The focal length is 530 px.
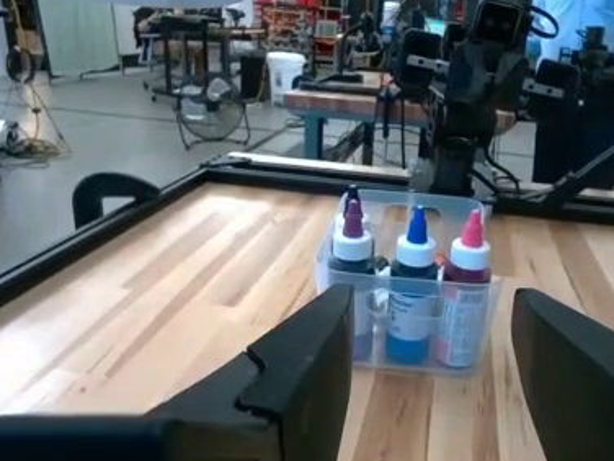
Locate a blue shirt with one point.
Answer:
[605, 5]

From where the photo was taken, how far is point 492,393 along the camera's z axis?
13.94 inches

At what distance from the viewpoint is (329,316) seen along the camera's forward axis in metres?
0.089

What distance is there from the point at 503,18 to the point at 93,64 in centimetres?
500.4

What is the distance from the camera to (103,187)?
2.273ft

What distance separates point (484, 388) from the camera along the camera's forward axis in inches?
14.18

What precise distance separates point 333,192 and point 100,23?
4791mm

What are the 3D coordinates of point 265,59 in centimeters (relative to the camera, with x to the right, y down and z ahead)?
(-29.2, -125.6, 397.1)

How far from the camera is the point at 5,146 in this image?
380.5 cm

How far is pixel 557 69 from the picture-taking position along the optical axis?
553 mm

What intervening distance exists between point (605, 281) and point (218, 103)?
3829mm

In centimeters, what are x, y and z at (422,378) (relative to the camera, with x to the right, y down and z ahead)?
(8.3, 10.6, 37.4)

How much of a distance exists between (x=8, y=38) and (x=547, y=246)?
4318mm

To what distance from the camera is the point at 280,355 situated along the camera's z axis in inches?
2.93

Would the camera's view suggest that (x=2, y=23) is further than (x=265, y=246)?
Yes

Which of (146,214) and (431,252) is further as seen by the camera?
(146,214)

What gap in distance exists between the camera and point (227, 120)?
4069 mm

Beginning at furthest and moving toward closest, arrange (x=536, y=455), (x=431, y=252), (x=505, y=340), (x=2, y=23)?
(x=2, y=23), (x=505, y=340), (x=431, y=252), (x=536, y=455)
